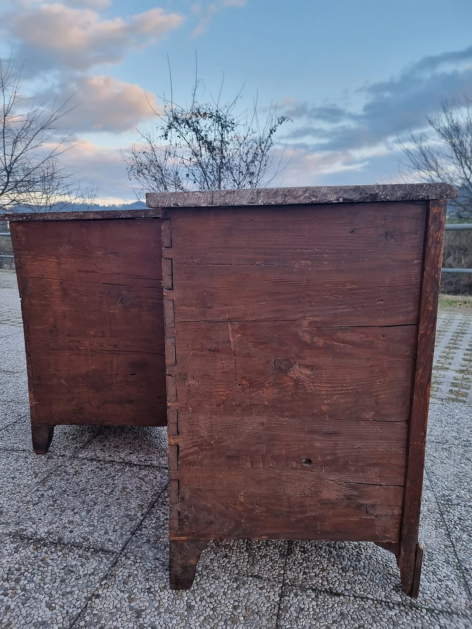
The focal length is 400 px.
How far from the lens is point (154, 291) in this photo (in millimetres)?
2086

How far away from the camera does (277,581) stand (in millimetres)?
1452

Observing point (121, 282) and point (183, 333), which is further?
point (121, 282)

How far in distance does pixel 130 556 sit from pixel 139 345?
100cm

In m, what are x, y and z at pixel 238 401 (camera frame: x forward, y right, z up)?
(1.34, 0.01, -0.29)

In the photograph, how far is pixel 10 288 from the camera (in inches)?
340

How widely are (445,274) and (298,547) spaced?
8433mm

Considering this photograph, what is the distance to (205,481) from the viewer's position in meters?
1.40

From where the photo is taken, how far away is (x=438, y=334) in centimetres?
513

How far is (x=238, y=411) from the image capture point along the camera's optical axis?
134 centimetres

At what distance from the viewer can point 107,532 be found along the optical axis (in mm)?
1691

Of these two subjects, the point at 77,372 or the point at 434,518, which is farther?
the point at 77,372

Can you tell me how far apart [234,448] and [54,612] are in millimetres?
799

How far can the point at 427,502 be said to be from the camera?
1.94m

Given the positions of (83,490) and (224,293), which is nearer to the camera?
(224,293)

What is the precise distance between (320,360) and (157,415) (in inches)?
49.6

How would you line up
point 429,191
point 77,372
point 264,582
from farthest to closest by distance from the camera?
point 77,372 → point 264,582 → point 429,191

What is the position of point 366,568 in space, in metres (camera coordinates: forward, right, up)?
(1.54, 0.51, -0.99)

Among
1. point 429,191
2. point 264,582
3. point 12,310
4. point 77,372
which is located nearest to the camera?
point 429,191

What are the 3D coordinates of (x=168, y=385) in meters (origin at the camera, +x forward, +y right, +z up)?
(1.33, -0.23, -0.24)

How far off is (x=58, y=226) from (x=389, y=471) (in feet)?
6.25

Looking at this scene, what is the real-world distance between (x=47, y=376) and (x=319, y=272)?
1.75 m

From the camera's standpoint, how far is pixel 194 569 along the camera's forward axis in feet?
4.62
